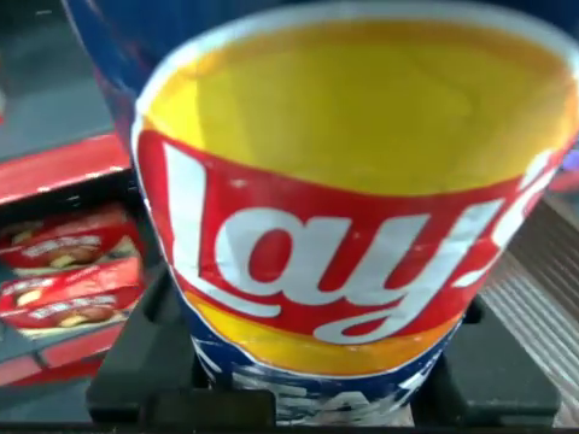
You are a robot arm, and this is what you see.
farther-by the surface at (x=59, y=147) vs the surface at (x=202, y=298) (inches) = 14.0
the surface at (x=59, y=147) ↔ the surface at (x=46, y=107) distance (inches) = 2.7
the surface at (x=331, y=145) depth from viewpoint (inches) = 1.7
the surface at (x=59, y=28) depth from viewpoint (inches) = 20.9
measured distance the surface at (x=9, y=130) to the surface at (x=331, y=145) (inches) = 20.2
Distance (the surface at (x=202, y=298), the surface at (x=9, y=340)) (inches) = 32.0
